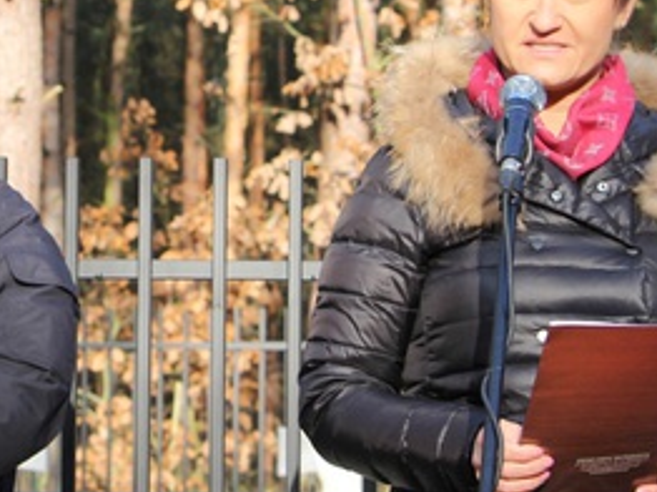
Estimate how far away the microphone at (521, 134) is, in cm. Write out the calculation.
Opposite edges: (524, 75), (517, 192)
Real size across the line of sight ~ 14.4 cm
Size in pixels = sqrt((524 - 517)**2 + (192 - 75)**2) = 117 px
Focal length ~ 1870 px
Depth = focal length * real size / size in pixels = 1870 * 14.4 / 117 = 230.2 cm
